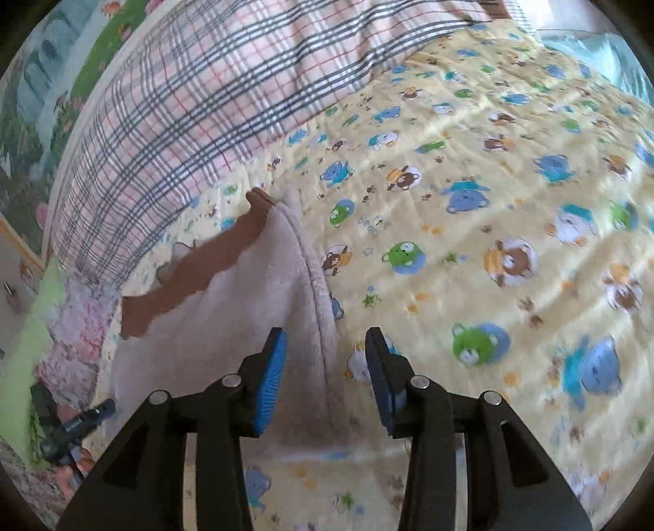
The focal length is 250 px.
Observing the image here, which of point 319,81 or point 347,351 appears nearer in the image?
point 347,351

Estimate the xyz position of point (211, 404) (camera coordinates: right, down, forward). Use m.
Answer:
(-0.036, 0.042, 0.066)

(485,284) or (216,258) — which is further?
(216,258)

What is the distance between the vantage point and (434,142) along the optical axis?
18.8 cm

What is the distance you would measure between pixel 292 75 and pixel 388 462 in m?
0.456

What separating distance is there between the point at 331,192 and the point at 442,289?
15.2 cm

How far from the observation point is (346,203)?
0.714 feet

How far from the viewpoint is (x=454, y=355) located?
10.2 centimetres

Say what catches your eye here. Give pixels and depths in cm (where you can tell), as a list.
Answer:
- yellow sheet [511,204]: 12.1 cm
- brown band [196,262]

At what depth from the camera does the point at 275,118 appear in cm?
35.3

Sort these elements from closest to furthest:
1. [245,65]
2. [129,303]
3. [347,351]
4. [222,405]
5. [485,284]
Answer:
[222,405]
[485,284]
[347,351]
[245,65]
[129,303]

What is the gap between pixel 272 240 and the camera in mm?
210

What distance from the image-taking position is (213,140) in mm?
366

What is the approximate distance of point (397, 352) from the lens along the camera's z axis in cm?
12.1

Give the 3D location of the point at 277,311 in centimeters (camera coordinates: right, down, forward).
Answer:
(-3.2, 2.6, 16.6)

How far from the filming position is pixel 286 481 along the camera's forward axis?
0.106 m

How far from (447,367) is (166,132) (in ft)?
1.616

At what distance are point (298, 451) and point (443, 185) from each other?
0.199 m
